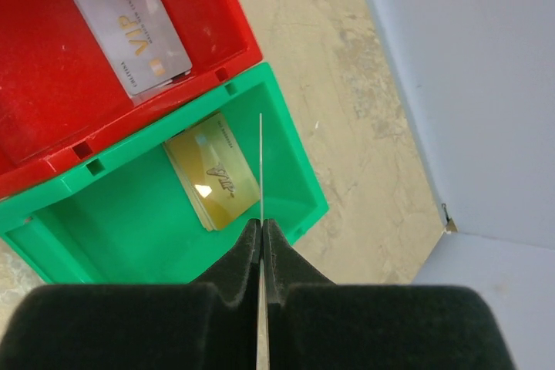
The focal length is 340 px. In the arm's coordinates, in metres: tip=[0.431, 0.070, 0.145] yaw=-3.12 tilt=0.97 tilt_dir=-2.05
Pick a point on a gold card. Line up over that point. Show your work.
Gold card: pixel (203, 149)
Where the gripper would land: (162, 197)
Gap right in the picture ≈ 0.032 m
Gap up in the picture ≈ 0.037 m
Picture right, in the arm's axes = (cos(yaw), sin(yaw)) = (cos(-3.12), sin(-3.12)) = (-1.000, -0.022)
Picture up, in the arm's axes = (-sin(yaw), cos(yaw)) = (0.022, -1.000)
Move = gap right × picture right + gap up × picture up = 0.032 × (-1.000, -0.022) + 0.037 × (0.022, -1.000) = (-0.031, -0.038) m
Target = tip + move = (0.431, 0.070) + (-0.031, -0.038) = (0.400, 0.032) m
Length of the move = √((-0.031)² + (-0.038)²) = 0.049 m
Lined up before the move (within 0.02 m)? 0.049 ≥ 0.02, so no
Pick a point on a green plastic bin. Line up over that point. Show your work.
Green plastic bin: pixel (101, 227)
Where the gripper would land: (162, 197)
Gap right in the picture ≈ -0.044 m
Gap up in the picture ≈ -0.018 m
Picture right, in the arm's axes = (cos(yaw), sin(yaw)) = (cos(-3.12), sin(-3.12)) = (-1.000, -0.022)
Picture up, in the arm's axes = (-sin(yaw), cos(yaw)) = (0.022, -1.000)
Move = gap right × picture right + gap up × picture up = -0.044 × (-1.000, -0.022) + (-0.018) × (0.022, -1.000) = (0.044, 0.019) m
Target = tip + move = (0.431, 0.070) + (0.044, 0.019) = (0.475, 0.089) m
Length of the move = √(0.044² + 0.019²) = 0.048 m
Lined up before the move (within 0.02 m)? 0.048 ≥ 0.02, so no
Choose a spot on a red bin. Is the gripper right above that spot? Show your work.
Red bin: pixel (33, 107)
Where the gripper would land: (162, 197)
Gap right in the picture ≈ -0.081 m
Gap up in the picture ≈ 0.062 m
Picture right, in the arm's axes = (cos(yaw), sin(yaw)) = (cos(-3.12), sin(-3.12)) = (-1.000, -0.022)
Picture up, in the arm's axes = (-sin(yaw), cos(yaw)) = (0.022, -1.000)
Move = gap right × picture right + gap up × picture up = -0.081 × (-1.000, -0.022) + 0.062 × (0.022, -1.000) = (0.082, -0.060) m
Target = tip + move = (0.431, 0.070) + (0.082, -0.060) = (0.513, 0.010) m
Length of the move = √(0.082² + (-0.060)²) = 0.102 m
Lined up (within 0.02 m)? 0.102 ≥ 0.02, so no
